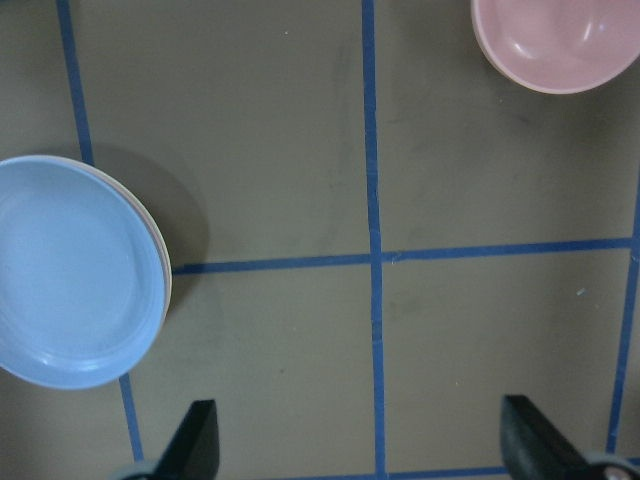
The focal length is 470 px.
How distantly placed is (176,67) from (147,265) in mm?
169

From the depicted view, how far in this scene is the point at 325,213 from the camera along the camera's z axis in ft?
1.360

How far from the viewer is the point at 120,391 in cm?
45.6

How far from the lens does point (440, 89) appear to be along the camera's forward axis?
0.390 meters

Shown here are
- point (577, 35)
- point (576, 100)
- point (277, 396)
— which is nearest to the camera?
point (577, 35)

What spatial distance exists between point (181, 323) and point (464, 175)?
29.3cm

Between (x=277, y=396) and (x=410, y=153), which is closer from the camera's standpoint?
(x=410, y=153)

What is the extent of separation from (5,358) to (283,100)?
13.28 inches

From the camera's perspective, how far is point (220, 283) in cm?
43.0

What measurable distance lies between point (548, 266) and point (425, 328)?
12.6 cm

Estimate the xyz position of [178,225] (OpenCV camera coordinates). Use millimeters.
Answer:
(-128, -13, 416)

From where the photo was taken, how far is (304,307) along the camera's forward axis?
1.428 feet

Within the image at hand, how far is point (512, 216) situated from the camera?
1.366 feet

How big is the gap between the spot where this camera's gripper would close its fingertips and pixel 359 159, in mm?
276

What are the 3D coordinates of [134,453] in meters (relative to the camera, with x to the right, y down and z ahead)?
(-0.191, 0.218, 0.473)

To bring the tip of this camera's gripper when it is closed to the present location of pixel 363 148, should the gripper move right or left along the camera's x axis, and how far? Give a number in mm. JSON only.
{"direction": "right", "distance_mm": 24}

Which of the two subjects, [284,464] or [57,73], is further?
[284,464]

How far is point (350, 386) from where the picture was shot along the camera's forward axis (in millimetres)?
454

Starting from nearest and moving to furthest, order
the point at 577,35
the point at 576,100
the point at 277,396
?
the point at 577,35, the point at 576,100, the point at 277,396

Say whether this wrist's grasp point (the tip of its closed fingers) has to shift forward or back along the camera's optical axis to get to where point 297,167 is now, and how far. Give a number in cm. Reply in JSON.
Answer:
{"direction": "forward", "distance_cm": 24.5}

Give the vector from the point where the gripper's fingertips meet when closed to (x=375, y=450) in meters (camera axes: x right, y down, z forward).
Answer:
(0.042, 0.156, 0.312)

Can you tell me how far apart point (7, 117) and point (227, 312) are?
252 mm

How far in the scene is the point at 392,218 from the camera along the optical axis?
1.364ft

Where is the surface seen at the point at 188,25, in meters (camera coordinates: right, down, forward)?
(-0.108, -0.174, 0.377)

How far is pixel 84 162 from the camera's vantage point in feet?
1.321

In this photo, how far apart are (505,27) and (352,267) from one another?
0.235 metres

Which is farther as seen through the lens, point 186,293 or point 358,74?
point 186,293
